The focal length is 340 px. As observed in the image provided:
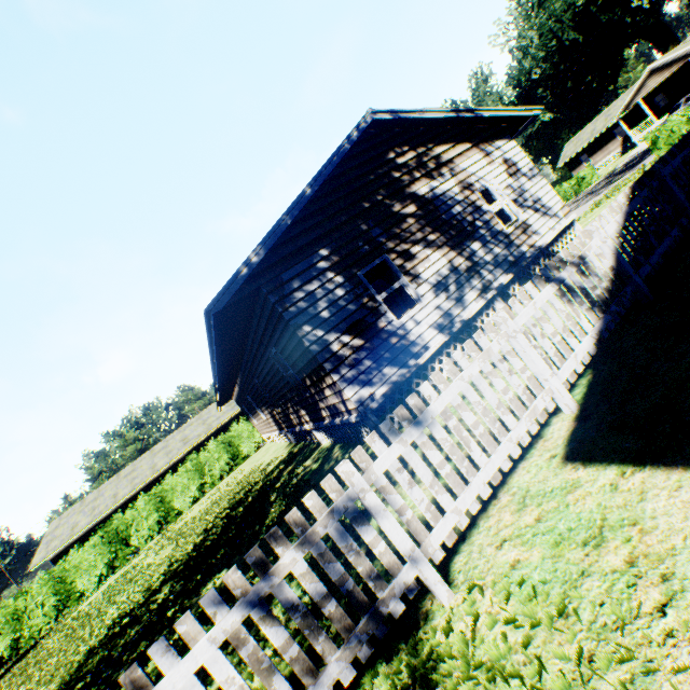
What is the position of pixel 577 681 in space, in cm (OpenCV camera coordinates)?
(127, 185, 189)

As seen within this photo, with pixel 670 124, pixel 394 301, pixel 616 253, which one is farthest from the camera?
pixel 670 124

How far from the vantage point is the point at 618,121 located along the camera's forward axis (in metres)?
43.8

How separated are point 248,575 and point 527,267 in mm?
10528

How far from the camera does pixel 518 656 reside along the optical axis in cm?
220

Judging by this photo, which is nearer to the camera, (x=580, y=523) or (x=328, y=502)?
(x=580, y=523)

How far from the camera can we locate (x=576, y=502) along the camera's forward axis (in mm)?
2867

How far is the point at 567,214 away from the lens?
11430 millimetres

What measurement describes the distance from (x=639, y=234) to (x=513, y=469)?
4.43 meters

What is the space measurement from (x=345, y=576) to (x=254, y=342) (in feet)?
27.5

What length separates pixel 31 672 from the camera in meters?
12.5

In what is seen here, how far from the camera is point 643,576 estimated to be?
2092mm

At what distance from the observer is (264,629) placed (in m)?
2.51

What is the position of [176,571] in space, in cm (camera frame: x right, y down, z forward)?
(-499, 672, 1021)

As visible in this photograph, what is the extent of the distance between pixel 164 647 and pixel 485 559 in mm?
2549

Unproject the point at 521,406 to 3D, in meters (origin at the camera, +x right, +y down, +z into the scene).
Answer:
(1.93, 0.68, 3.78)

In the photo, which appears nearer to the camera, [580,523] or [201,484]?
[580,523]

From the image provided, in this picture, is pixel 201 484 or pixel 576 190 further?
pixel 576 190

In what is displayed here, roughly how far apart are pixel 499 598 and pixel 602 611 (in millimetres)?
750

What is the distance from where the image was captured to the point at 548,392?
3.90 m

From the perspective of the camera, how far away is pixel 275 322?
7.95 metres

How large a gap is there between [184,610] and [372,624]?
252 inches

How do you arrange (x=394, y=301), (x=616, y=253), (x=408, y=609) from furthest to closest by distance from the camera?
(x=394, y=301), (x=616, y=253), (x=408, y=609)
